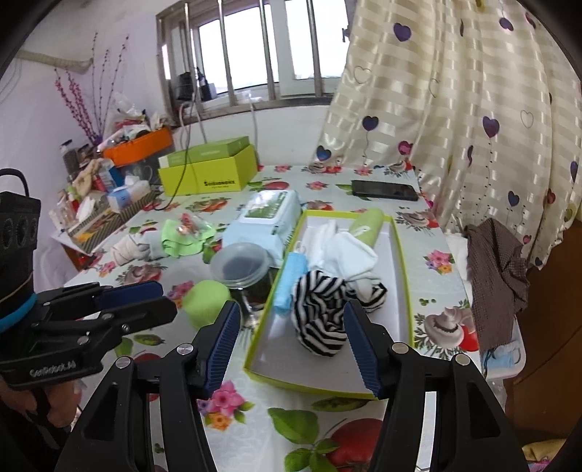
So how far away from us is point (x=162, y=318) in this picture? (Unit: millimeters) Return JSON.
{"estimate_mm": 125}
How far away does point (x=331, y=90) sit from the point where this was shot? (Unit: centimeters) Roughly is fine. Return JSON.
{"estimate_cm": 53}
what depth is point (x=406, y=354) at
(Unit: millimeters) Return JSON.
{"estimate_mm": 69}
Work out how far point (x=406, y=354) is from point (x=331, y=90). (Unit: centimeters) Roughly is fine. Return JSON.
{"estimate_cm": 68}
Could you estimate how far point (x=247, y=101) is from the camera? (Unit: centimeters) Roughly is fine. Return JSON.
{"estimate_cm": 60}
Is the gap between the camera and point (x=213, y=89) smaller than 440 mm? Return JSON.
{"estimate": false}
